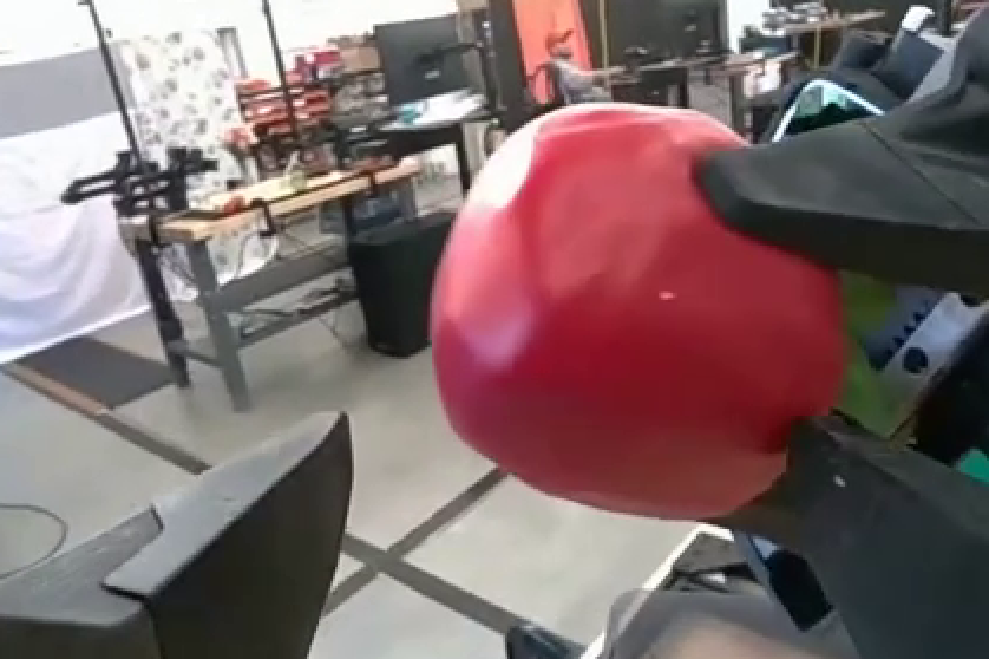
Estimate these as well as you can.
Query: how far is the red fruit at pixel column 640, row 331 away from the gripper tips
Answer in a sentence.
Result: The straight-line distance between the gripper tips and the red fruit at pixel column 640, row 331 is 22 mm.
